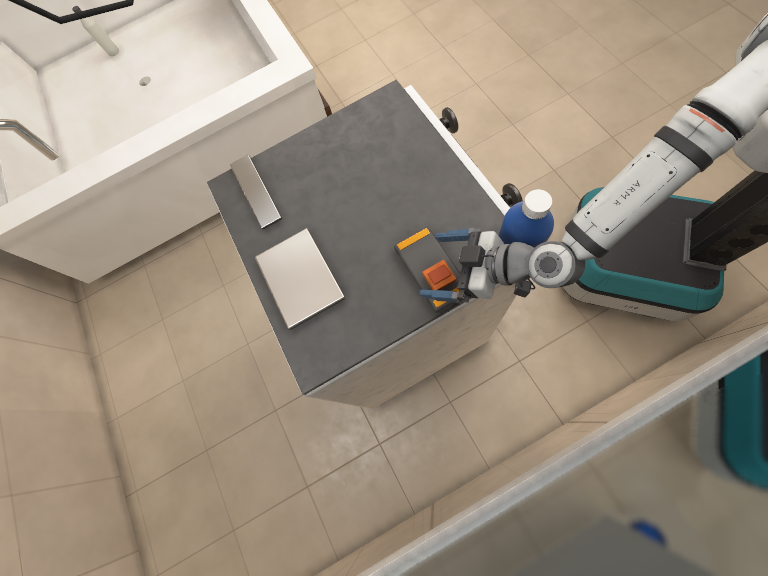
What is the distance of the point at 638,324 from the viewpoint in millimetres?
1567

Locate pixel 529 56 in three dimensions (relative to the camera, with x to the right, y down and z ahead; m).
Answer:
(0.782, -1.245, 2.082)

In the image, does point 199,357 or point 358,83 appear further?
point 358,83

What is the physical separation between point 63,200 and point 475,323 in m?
1.575

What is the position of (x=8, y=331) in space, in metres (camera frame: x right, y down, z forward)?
(-1.475, 0.171, 1.521)

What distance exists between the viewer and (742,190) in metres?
1.139

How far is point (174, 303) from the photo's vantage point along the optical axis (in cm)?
188.2

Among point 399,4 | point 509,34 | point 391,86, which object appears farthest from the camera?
point 399,4

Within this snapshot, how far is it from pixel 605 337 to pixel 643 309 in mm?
177

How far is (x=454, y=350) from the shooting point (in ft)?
4.353

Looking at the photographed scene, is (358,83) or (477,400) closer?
(477,400)

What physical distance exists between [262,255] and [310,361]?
0.894 feet

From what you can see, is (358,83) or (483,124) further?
(358,83)

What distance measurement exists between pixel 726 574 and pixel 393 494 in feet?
4.458

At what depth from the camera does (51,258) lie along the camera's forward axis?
1662 millimetres

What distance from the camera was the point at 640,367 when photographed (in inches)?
59.63

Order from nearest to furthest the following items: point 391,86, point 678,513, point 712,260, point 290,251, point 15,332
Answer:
1. point 678,513
2. point 290,251
3. point 391,86
4. point 712,260
5. point 15,332

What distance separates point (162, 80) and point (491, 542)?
258.6 centimetres

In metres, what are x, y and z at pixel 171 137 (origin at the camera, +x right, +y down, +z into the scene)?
(-0.819, -0.580, 1.493)

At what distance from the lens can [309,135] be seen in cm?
100.1

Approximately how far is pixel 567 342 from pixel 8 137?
2612mm

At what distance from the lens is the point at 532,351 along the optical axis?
1.588 meters

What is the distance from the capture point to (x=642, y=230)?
4.638 ft
